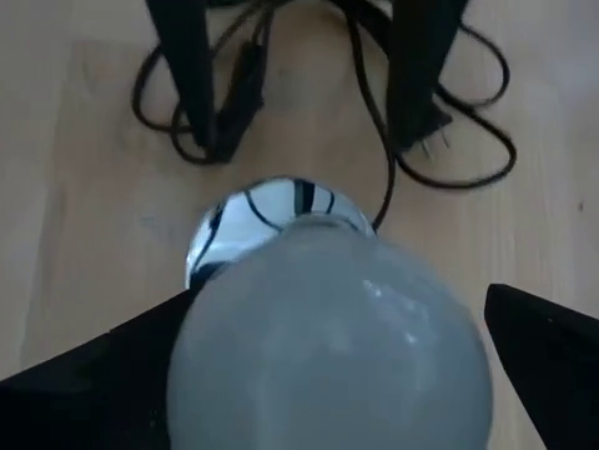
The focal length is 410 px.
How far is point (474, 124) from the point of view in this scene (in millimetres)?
248

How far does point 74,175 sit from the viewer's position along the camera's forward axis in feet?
0.640

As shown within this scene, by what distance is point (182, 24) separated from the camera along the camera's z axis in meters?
0.097

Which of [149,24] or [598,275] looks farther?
[598,275]

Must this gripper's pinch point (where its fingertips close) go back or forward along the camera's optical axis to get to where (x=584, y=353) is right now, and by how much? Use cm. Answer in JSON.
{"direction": "back", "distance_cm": 3.8}

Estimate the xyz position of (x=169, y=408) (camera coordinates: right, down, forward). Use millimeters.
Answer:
(-24, 34, 76)

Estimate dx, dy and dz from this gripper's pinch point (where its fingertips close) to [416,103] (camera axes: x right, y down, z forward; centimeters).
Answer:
(1.9, -5.3, 0.3)

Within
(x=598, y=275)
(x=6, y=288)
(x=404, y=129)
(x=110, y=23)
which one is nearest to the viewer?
(x=404, y=129)

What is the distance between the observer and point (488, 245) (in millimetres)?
237

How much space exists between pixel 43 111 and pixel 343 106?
152mm

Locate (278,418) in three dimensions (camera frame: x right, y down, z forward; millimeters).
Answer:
(-4, 35, 74)

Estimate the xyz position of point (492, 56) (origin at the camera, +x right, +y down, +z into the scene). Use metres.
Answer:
(0.125, -0.109, 0.258)

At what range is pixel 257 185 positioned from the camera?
203 mm

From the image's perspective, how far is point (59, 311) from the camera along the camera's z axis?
0.185 metres

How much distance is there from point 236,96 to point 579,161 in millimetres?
224

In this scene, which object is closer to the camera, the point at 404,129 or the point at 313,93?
the point at 404,129

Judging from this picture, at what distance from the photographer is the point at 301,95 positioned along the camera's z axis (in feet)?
0.742

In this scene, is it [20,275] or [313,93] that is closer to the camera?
[20,275]

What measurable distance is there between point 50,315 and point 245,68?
0.152 metres

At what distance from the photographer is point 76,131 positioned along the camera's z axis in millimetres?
198

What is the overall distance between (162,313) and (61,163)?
0.146m

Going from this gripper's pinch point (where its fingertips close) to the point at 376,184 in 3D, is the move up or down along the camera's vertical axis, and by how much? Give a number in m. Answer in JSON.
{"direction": "up", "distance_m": 0.042}

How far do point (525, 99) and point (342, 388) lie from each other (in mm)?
256

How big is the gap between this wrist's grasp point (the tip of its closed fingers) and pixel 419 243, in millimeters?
131

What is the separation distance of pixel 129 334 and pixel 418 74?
0.093 meters

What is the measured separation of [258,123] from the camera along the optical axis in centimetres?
21.9

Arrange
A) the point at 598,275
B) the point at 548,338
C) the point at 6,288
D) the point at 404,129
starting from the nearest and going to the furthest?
the point at 548,338 < the point at 404,129 < the point at 6,288 < the point at 598,275
